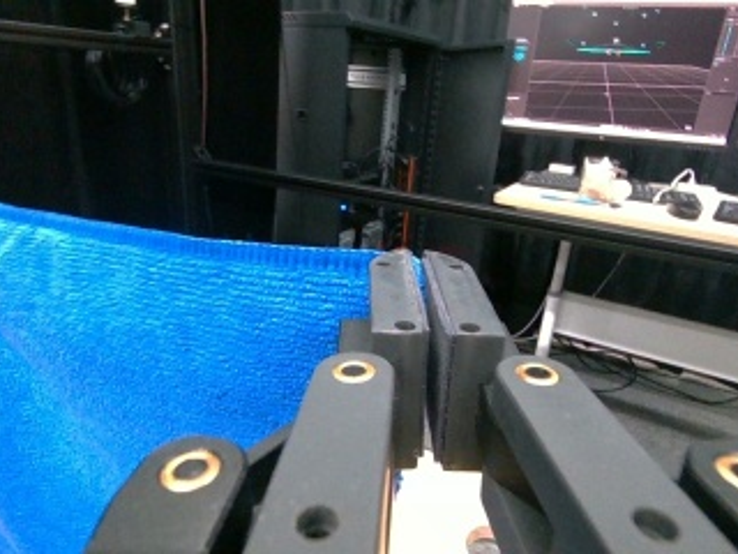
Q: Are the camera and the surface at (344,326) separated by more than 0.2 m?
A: Nope
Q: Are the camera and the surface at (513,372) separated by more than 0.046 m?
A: Yep
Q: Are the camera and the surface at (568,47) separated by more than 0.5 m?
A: Yep
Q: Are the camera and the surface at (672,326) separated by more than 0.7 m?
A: Yep
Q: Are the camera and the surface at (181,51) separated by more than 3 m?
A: Nope
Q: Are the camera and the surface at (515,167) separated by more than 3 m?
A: Nope
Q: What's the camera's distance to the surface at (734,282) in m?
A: 1.6 m
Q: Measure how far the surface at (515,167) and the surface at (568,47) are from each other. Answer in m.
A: 0.6 m
